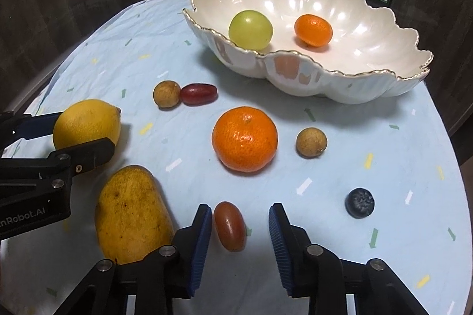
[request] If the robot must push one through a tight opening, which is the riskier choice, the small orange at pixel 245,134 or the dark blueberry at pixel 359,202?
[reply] the small orange
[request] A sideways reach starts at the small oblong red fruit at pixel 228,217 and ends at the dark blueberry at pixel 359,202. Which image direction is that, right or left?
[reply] right
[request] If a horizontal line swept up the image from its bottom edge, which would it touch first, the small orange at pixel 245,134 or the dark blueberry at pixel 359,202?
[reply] the dark blueberry
